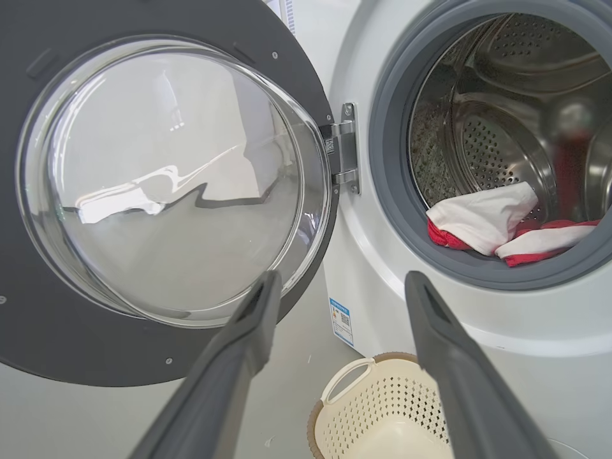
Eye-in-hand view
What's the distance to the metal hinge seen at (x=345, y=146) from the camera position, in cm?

50.0 cm

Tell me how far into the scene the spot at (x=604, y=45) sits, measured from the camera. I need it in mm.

232 mm

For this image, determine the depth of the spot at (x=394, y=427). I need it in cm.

52.9 cm

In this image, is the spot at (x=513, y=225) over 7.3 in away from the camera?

yes

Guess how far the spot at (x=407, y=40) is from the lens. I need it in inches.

14.7 in

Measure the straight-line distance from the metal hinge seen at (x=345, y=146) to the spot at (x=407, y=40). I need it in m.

0.166 m

